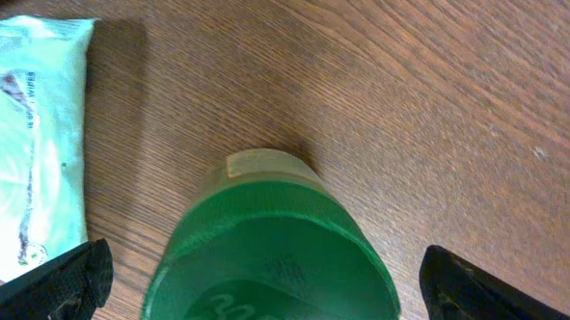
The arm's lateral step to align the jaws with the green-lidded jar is 0.3 centimetres right.
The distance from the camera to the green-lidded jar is 7.3 centimetres.
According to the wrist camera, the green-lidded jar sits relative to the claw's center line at 1.7 centimetres up.
